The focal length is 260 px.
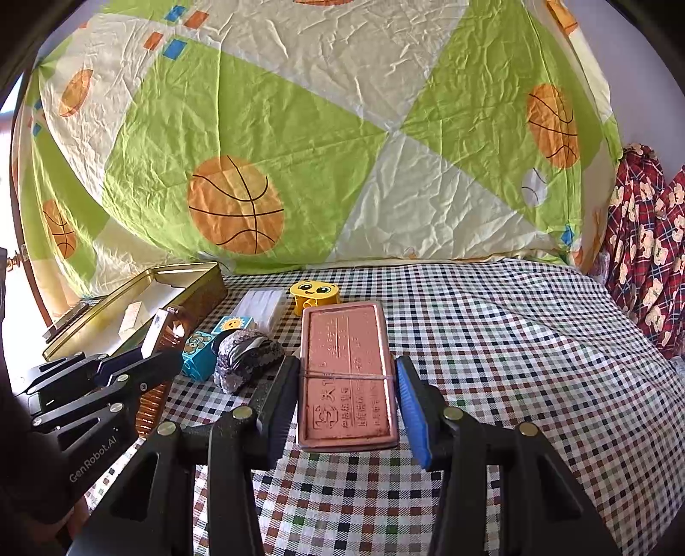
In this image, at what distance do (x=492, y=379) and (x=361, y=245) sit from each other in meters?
0.26

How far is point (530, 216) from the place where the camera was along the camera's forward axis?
0.35m

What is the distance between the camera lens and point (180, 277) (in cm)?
39.6

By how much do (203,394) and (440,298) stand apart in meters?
0.29

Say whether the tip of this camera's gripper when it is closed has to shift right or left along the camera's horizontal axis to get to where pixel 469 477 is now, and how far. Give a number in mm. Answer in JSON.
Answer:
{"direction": "right", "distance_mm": 30}

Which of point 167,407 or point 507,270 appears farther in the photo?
point 507,270

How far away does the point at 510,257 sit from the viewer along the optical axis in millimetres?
384

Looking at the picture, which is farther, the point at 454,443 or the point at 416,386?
the point at 416,386

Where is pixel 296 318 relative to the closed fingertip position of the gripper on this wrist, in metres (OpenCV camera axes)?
(-0.060, -0.008, 0.179)

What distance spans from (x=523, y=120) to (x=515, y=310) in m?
0.30

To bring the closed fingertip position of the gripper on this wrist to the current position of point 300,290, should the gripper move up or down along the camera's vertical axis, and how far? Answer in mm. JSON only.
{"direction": "up", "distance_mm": 41}

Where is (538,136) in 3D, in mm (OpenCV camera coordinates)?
(316, -259, 285)

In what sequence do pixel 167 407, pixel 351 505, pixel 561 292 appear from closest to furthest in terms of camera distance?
pixel 351 505 → pixel 167 407 → pixel 561 292

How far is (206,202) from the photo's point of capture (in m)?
0.34

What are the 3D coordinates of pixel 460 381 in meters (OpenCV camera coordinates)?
(0.097, 0.074, 0.199)

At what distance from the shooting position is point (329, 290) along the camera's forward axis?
301 millimetres

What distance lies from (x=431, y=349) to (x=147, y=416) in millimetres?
240

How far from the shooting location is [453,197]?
34.4 cm

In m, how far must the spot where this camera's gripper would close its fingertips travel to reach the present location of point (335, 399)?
0.03

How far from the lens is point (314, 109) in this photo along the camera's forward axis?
0.29 m

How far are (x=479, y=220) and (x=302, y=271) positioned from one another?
29.6cm

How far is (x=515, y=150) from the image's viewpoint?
0.995 feet

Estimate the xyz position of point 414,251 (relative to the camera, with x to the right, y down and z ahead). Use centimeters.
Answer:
(10.6, -6.6, 39.2)

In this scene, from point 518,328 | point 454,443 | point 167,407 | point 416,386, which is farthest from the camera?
point 518,328

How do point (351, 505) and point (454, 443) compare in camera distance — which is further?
point (351, 505)

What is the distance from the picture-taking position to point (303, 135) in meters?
0.30

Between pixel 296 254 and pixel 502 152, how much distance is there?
0.36 metres
